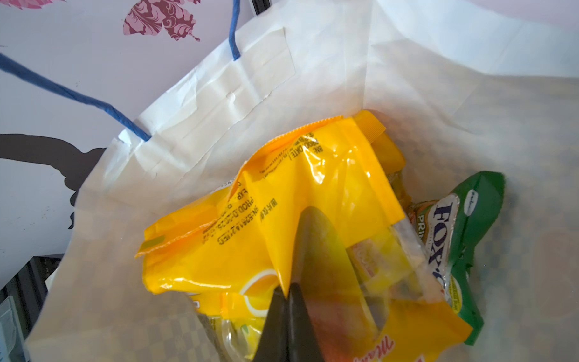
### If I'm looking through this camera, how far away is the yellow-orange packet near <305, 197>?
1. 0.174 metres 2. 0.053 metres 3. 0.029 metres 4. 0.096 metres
4

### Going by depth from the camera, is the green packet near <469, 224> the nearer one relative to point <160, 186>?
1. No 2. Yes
1

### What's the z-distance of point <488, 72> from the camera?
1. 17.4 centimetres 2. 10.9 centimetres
2

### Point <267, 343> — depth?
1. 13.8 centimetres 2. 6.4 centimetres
2

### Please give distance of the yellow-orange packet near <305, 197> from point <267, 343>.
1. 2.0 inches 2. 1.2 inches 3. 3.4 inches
1

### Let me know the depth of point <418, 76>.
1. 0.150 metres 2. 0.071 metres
1

